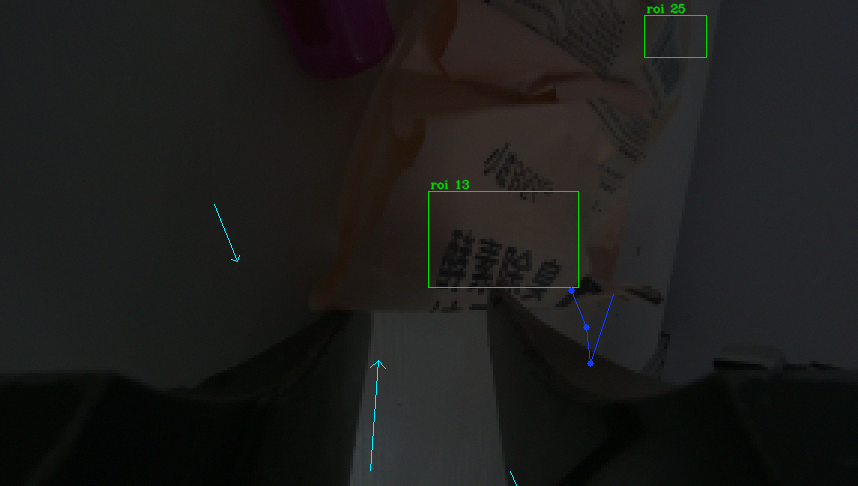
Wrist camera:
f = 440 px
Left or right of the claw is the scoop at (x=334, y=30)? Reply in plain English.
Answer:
The scoop at (x=334, y=30) lies to the gripper's left.
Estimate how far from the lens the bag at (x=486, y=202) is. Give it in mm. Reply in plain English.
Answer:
The camera is separated from the bag at (x=486, y=202) by 158 mm.
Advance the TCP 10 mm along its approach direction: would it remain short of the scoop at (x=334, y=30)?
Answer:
Yes
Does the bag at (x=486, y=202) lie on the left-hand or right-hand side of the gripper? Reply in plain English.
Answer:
Relative to my fingers, the bag at (x=486, y=202) is on my right.
